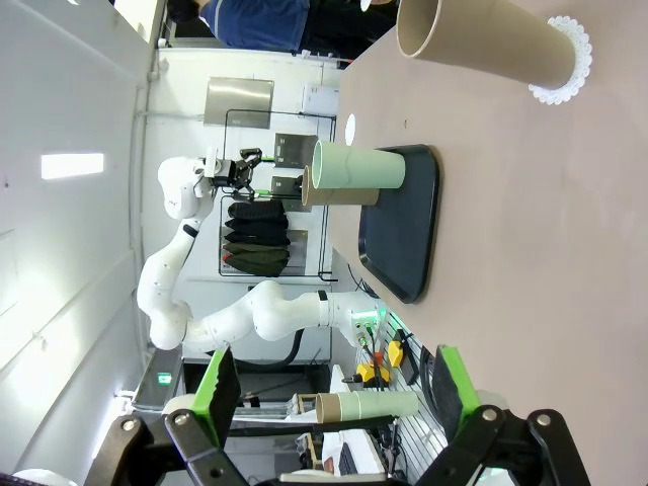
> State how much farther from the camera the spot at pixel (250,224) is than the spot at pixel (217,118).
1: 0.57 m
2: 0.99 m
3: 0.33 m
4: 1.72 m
1: 0.57 m
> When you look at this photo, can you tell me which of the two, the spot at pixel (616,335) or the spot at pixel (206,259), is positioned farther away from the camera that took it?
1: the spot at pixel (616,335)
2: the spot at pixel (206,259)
2: the spot at pixel (206,259)
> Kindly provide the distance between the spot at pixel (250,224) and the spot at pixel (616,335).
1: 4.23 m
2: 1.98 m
1: 4.23 m
